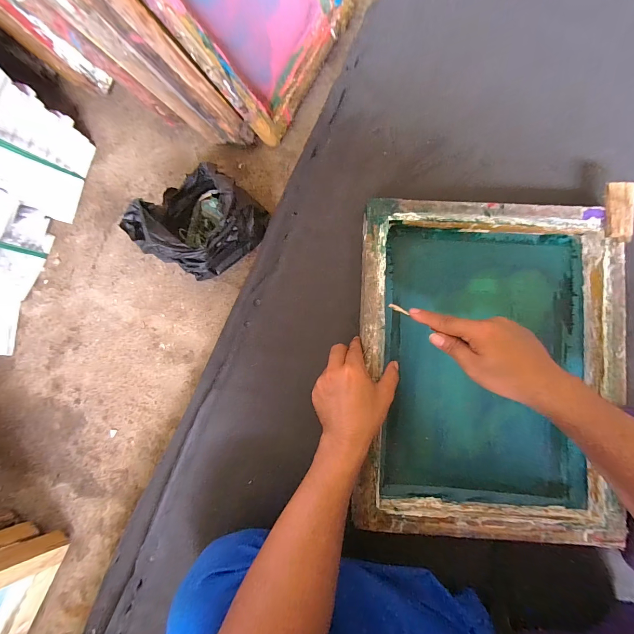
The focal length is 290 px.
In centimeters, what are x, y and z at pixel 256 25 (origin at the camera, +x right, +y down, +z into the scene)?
(-9.6, -46.4, 46.8)

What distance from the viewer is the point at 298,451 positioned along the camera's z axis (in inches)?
17.55

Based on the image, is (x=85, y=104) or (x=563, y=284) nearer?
(x=563, y=284)

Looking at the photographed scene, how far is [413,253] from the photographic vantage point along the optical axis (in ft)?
1.504

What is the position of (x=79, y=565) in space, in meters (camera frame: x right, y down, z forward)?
(-0.400, 0.418, 0.494)

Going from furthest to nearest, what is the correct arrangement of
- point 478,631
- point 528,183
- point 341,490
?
point 528,183, point 478,631, point 341,490

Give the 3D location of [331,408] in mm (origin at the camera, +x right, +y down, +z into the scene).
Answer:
(18, 113, 363)

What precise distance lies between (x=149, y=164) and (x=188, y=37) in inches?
8.90

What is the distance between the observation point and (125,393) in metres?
0.521

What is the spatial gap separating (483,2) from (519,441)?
692mm

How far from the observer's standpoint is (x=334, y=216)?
0.448 m

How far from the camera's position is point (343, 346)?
0.415 metres

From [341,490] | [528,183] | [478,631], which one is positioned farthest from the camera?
[528,183]

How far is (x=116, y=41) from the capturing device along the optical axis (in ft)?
1.207

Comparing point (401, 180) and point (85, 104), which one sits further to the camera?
point (85, 104)

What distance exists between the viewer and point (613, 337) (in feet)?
1.319

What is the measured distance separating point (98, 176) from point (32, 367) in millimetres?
362

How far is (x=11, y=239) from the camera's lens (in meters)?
0.477

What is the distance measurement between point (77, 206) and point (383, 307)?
0.577 meters

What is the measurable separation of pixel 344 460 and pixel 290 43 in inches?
25.69

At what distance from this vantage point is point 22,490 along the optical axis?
0.512 m

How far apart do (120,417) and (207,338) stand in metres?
0.205

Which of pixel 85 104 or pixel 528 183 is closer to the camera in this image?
pixel 528 183
